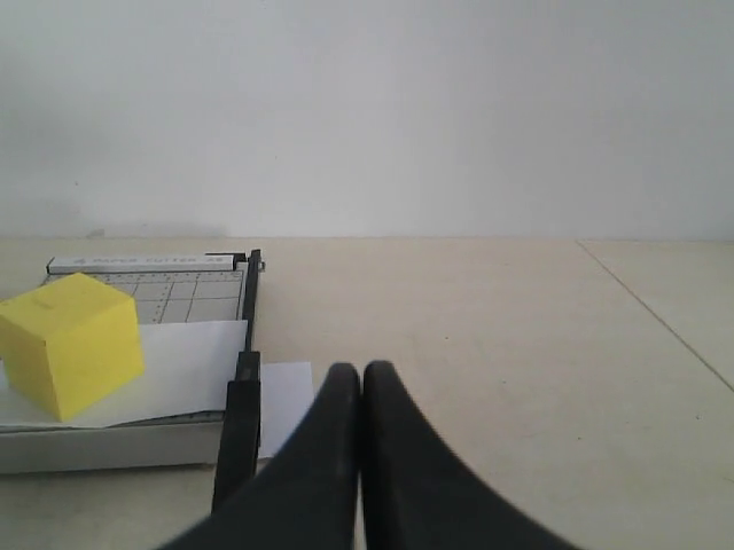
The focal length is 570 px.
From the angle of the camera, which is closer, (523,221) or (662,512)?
(662,512)

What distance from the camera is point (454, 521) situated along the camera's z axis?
0.213ft

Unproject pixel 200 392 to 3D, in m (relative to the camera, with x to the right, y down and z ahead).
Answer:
(-0.108, 0.100, 0.380)

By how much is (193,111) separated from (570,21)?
1.356 ft

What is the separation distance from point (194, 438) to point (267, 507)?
0.320 metres

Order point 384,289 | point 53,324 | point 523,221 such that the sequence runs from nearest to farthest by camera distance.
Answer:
point 53,324 < point 384,289 < point 523,221

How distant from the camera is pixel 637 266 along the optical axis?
0.671 metres

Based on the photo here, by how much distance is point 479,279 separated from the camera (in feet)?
2.035

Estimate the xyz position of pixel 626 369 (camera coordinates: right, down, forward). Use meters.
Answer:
(0.228, 0.108, 0.491)

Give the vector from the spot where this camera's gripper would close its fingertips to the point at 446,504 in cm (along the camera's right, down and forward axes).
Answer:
(1.0, -0.3, -5.2)

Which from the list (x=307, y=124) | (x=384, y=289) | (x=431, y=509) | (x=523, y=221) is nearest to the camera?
(x=431, y=509)

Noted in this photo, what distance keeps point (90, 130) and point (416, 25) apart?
366mm

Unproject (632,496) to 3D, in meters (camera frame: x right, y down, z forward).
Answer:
(0.176, 0.164, 0.371)

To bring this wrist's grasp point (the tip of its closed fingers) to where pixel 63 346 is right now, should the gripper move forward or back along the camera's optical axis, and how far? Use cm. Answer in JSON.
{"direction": "forward", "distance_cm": 21.8}

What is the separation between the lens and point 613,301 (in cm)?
59.2

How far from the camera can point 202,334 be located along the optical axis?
0.440 m

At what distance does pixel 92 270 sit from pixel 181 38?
0.818ft

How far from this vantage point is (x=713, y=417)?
1.452 feet

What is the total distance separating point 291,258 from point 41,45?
331 millimetres

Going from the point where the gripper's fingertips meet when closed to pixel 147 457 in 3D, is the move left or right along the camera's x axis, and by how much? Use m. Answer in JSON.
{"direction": "left", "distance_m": 0.135}

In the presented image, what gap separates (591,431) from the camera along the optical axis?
42.2cm

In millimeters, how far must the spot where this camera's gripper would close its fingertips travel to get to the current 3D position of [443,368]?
370

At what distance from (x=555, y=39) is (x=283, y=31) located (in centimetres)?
28.9

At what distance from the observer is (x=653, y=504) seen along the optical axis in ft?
1.203

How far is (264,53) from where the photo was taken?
59.4 centimetres

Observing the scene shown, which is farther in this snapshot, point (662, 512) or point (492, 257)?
point (492, 257)

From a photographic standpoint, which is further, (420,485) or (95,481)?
(95,481)
